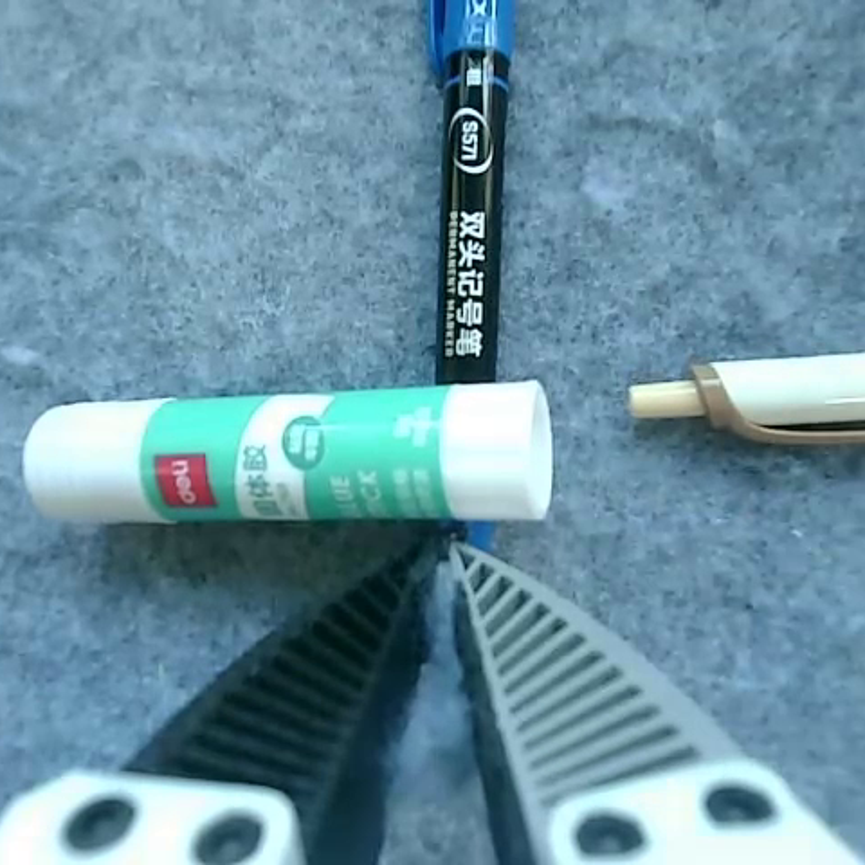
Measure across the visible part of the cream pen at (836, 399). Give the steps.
Real size ≈ 1.4 cm
Endpoints: (834, 355), (839, 442)
Size in the image = √((839 - 834)² + (442 - 355)²) = 87 px
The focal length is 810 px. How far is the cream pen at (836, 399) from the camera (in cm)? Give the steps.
Depth = focal length × real size / size in the image = 810 × 1.4 / 87 = 13.0 cm
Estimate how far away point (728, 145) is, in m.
0.140
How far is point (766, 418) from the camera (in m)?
0.129
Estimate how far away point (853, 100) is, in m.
0.139
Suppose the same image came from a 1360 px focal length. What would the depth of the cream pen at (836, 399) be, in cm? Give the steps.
Depth = focal length × real size / size in the image = 1360 × 1.4 / 87 = 21.9 cm
